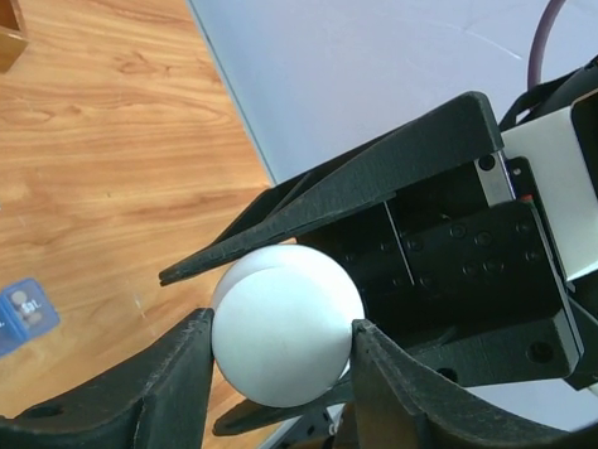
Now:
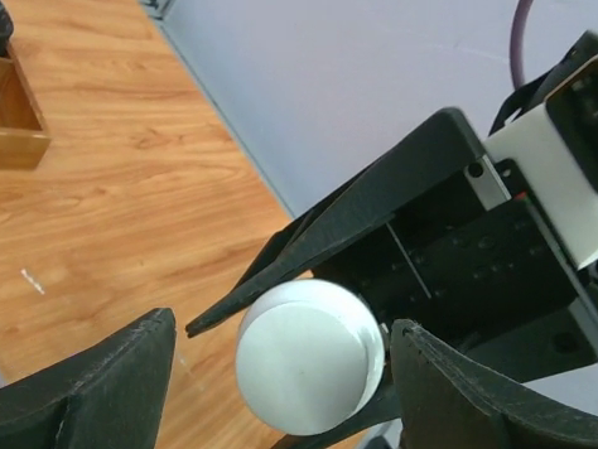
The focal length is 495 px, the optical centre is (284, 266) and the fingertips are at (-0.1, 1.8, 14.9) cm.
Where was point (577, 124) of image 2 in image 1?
[596, 135]
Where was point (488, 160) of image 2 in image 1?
[501, 156]
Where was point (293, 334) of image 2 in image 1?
[279, 302]
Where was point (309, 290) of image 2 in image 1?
[299, 257]
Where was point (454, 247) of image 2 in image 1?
[449, 238]
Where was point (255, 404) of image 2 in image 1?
[229, 369]
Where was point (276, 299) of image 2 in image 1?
[264, 262]
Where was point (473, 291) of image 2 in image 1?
[459, 286]
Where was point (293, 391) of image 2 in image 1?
[272, 362]
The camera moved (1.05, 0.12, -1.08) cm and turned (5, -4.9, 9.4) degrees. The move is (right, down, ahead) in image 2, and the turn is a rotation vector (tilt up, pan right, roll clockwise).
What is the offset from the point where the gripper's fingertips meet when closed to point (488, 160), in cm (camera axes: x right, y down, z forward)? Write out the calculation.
Same point in image 1: (501, 156)
Lens distortion: small
Corrected for the turn = (501, 156) rotated by (-5, 4.9, -9.4) degrees = (530, 159)
Disparity in x = 530 - 488 = 42 px
Pixels from centre = 530 - 284 = 246 px
Depth = (focal length * move right - pixels from centre * move ahead) / disparity = (495 * 1.05 - 246 * (-1.08)) / 42 = (519.75 - (-265.68)) / 42 = 785.43 / 42 = 18.7 cm
Right of the camera = (x - centre x) * depth / focal length = (488 - 284) * 18.7 / 495 = 7.7 cm
Down from the camera = (y - centre y) * depth / focal length = (160 - 266) * 18.7 / 495 = -4.0 cm
From the fingertips = (right, down, depth) - fingertips = (7.7, -4.0, 18.7) - (-0.1, 1.8, 14.9) = (7.8, -5.8, 3.8) cm
Is that point where the fingertips would close? no
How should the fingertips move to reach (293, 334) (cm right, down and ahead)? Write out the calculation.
Same point in image 1: (279, 302)
Lens distortion: small
Corrected for the turn = (279, 302) rotated by (-5, 4.9, -9.4) degrees = (331, 343)
Disparity in x = 331 - 293 = 38 px
Pixels from centre = 331 - 284 = 47 px
Depth = (focal length * move right - pixels from centre * move ahead) / disparity = (495 * 1.05 - 47 * (-1.08)) / 38 = (519.75 - (-50.76)) / 38 = 570.51 / 38 = 15.0 cm
Right of the camera = (x - centre x) * depth / focal length = (293 - 284) * 15.0 / 495 = 0.3 cm
Down from the camera = (y - centre y) * depth / focal length = (334 - 266) * 15.0 / 495 = 2.1 cm
From the fingertips = (right, down, depth) - fingertips = (0.3, 2.1, 15.0) - (-0.1, 1.8, 14.9) = (0.4, 0.3, 0.1) cm
Is that point where the fingertips would close? yes
